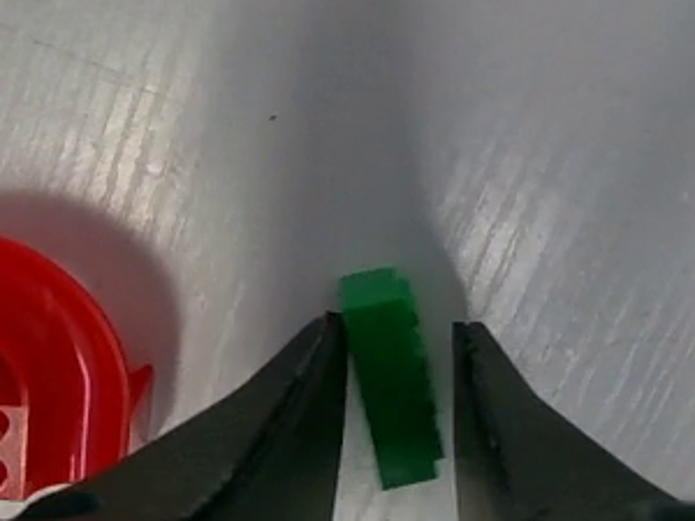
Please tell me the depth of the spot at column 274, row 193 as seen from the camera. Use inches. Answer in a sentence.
The camera sees the spot at column 274, row 193 at a depth of 5.8 in.
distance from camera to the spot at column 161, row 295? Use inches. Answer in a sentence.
The camera is separated from the spot at column 161, row 295 by 6.0 in.
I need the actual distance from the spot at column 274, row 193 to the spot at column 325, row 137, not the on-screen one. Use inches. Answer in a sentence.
The real-world distance between the spot at column 274, row 193 and the spot at column 325, row 137 is approximately 0.5 in.
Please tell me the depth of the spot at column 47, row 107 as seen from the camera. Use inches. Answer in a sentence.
The spot at column 47, row 107 appears at a camera distance of 5.6 in.
